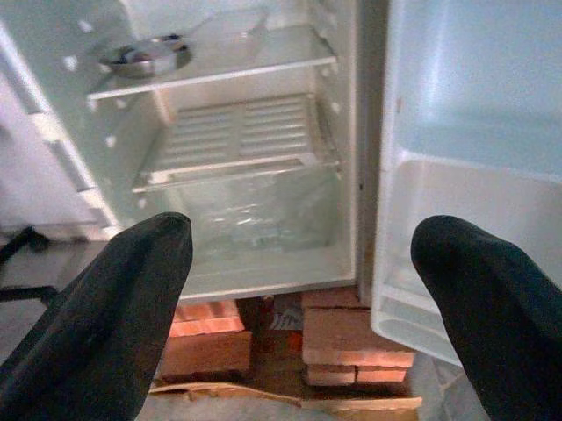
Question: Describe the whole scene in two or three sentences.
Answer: A pale fridge stands with its door open to the right, showing a mostly bare interior with a shallow metal bowl on an upper shelf, a slatted rack and a clear drawer below. Reddish bricks are stacked on the floor under and in front of it. Two dark gripper fingers reach in from the lower left and lower right.

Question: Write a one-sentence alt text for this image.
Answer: Two dark gripper fingers in front of an open, nearly empty fridge with bricks beneath it.

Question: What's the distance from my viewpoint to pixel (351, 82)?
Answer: ~39cm.

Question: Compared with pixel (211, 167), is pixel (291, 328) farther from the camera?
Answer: Yes.

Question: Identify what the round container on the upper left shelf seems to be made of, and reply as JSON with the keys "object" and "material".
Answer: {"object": "round container on the upper left shelf", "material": "metal"}

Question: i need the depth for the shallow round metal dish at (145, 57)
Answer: ~49cm.

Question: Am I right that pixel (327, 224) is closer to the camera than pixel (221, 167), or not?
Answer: No.

